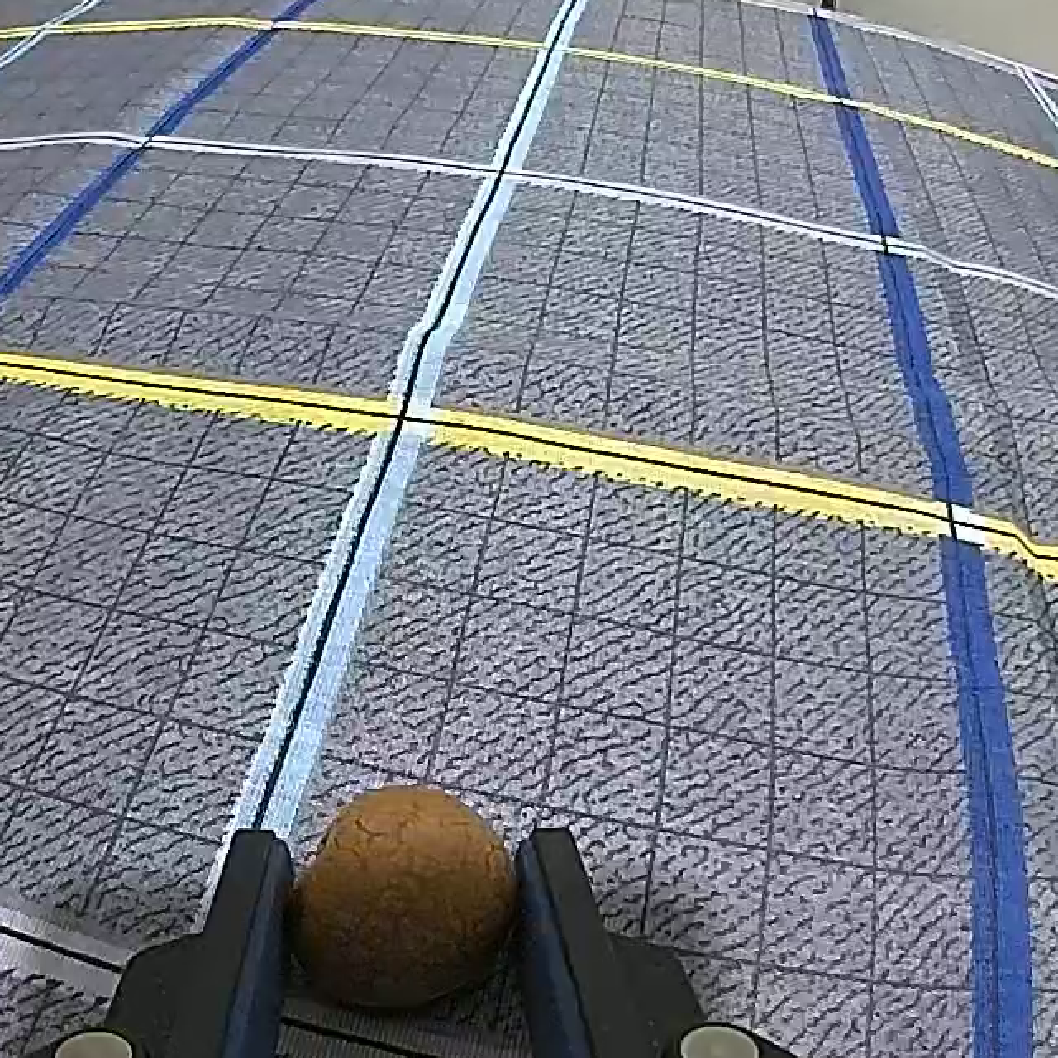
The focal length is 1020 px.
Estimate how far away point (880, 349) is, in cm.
20.3
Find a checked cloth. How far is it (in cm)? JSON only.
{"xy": [736, 506], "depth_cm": 17.2}
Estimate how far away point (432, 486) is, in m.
0.17
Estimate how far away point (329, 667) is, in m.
0.15
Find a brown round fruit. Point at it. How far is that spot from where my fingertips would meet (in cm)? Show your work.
Where the fingertips would meet: at (403, 882), depth ≈ 12.9 cm
Brown round fruit: at (405, 915), depth ≈ 10.6 cm
Forward = object depth - fingertip depth = 10.6 - 12.9 = -2.3 cm
Right of the fingertips ≈ 0.0 cm
Down from the fingertips ≈ -0.3 cm
Distance = √(forward² + right² + down²) = √((-2.3)² + 0.0² + (-0.3)²) = 2.3 cm
